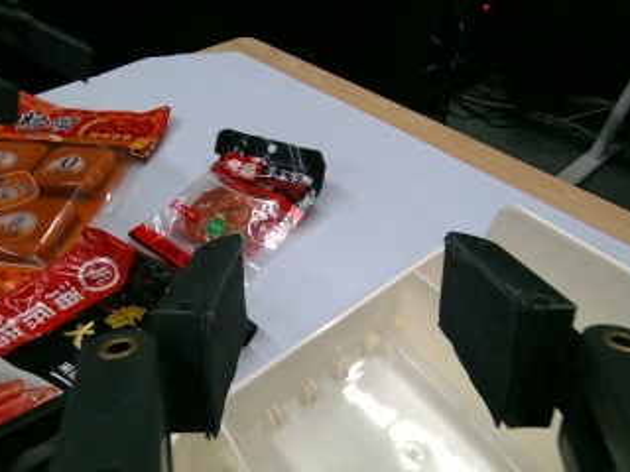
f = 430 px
For my depth test, please say which of the surface at 434,213 and the surface at 491,105 is the farther object.
The surface at 491,105 is more distant.
The surface at 418,201 is how far from the camera? A rough figure will do.
Depth: 0.39 meters.
The surface at 176,144 is how far from the camera? A rough figure will do.
About 0.45 meters.
